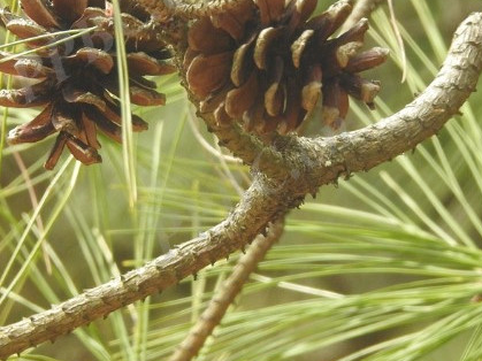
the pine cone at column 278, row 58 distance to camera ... 430 mm
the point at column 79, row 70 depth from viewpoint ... 436 mm
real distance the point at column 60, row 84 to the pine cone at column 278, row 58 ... 66 mm
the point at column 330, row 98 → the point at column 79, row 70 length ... 76 mm
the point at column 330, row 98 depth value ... 432 mm
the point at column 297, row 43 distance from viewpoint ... 420 mm
